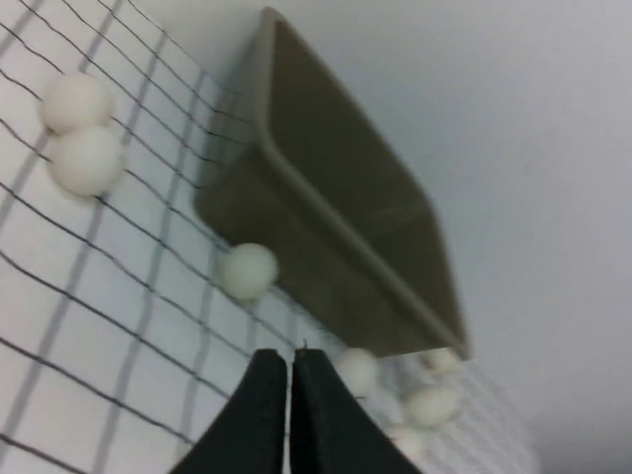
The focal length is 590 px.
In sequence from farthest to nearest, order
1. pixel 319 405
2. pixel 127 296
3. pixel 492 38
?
pixel 492 38 > pixel 127 296 > pixel 319 405

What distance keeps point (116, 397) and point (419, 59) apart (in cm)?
41.2

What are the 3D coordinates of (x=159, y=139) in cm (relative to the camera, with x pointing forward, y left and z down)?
(42.3, 11.3, -7.1)

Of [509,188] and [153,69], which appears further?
[509,188]

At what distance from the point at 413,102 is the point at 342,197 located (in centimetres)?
11.7

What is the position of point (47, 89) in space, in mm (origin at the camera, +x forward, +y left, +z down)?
(360, 166, -91)

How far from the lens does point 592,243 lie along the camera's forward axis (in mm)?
697

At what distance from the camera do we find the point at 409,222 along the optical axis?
64.5 cm

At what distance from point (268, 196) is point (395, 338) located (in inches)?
7.45

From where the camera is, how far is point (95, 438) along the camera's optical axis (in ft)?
0.862

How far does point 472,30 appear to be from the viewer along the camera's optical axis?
53.9 cm

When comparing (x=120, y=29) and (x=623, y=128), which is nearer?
(x=120, y=29)

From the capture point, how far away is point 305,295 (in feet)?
1.538

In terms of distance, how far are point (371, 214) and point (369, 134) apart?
0.095 meters

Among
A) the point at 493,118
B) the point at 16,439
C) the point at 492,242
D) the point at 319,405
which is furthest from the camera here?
the point at 492,242

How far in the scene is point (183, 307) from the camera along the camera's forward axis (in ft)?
1.151

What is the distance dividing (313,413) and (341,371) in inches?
15.09

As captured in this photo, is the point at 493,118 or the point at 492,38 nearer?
the point at 492,38

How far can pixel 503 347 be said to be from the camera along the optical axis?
81.3cm

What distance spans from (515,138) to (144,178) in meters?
0.388

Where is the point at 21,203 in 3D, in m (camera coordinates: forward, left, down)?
(0.296, 0.150, -0.017)

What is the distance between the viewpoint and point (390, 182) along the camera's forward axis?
615mm

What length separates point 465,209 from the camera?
0.668 meters
